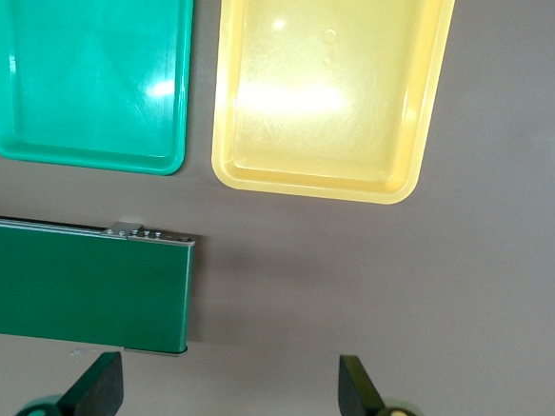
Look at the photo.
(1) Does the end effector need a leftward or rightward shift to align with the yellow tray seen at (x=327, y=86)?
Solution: right
